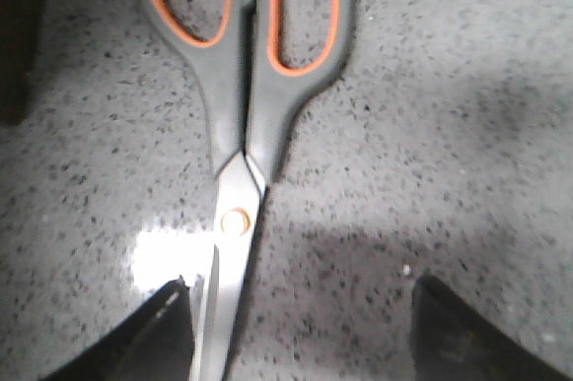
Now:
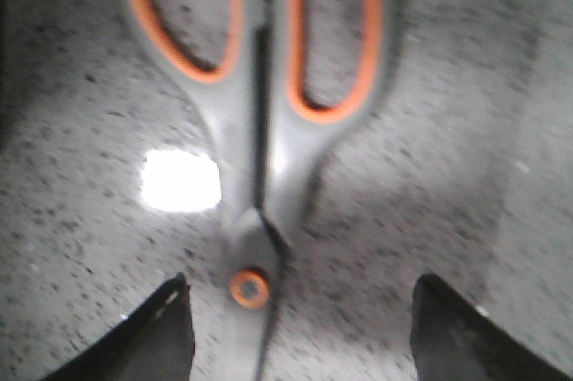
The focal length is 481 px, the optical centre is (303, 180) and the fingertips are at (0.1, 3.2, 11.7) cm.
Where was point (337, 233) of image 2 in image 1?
[311, 179]
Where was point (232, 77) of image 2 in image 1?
[223, 41]
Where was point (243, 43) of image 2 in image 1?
[233, 16]
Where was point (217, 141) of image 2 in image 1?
[209, 97]
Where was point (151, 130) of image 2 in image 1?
[155, 95]
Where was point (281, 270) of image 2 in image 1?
[262, 212]
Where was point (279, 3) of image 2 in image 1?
out of view
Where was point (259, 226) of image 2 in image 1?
[242, 166]
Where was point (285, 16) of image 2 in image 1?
out of view
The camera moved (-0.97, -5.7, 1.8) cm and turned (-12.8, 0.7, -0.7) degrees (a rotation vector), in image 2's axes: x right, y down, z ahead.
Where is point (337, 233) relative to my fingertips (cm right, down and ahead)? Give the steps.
Same point in image 1: (311, 179)
Lens distortion: small
Without the rotation = (311, 179) rotated by (12.8, -0.7, 0.7) degrees = (306, 70)
Disparity in y = 70 − 233 = -163 px
Pixels from centre = 70 − 180 = -110 px
Depth = (focal length × move down − pixels from centre × move ahead) / disparity = (481 × (-5.7) − (-110) × 1.8) / (-163) = (-2741.7 − (-198)) / (-163) = -2543.7 / (-163) = 15.6 cm
Right of the camera = (x − centre x) × depth / focal length = (337 − 303) × 15.6 / 481 = 1.1 cm
Down from the camera = (y − centre y) × depth / focal length = (233 − 180) × 15.6 / 481 = 1.7 cm
Offset = (right, down, depth) − fingertips = (1.1, 1.7, 15.6) − (0.1, 3.2, 11.7) = (1.0, -1.5, 3.9) cm
Between the fingers? no
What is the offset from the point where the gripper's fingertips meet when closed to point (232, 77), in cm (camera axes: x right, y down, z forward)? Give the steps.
Same point in image 1: (223, 41)
Lens distortion: small
Without the rotation = (223, 41) rotated by (12.8, -0.7, 0.7) degrees = (211, -87)
Disparity in y = -87 − 77 = -164 px
Pixels from centre = -87 − 180 = -267 px
Depth = (focal length × move down − pixels from centre × move ahead) / disparity = (481 × (-5.7) − (-267) × 1.8) / (-164) = (-2741.7 − (-480.6)) / (-164) = -2261.1 / (-164) = 13.8 cm
Right of the camera = (x − centre x) × depth / focal length = (232 − 303) × 13.8 / 481 = -2.0 cm
Down from the camera = (y − centre y) × depth / focal length = (77 − 180) × 13.8 / 481 = -3.0 cm
Offset = (right, down, depth) − fingertips = (-2.0, -3.0, 13.8) − (0.1, 3.2, 11.7) = (-2.1, -6.2, 2.1) cm
Between the fingers? no
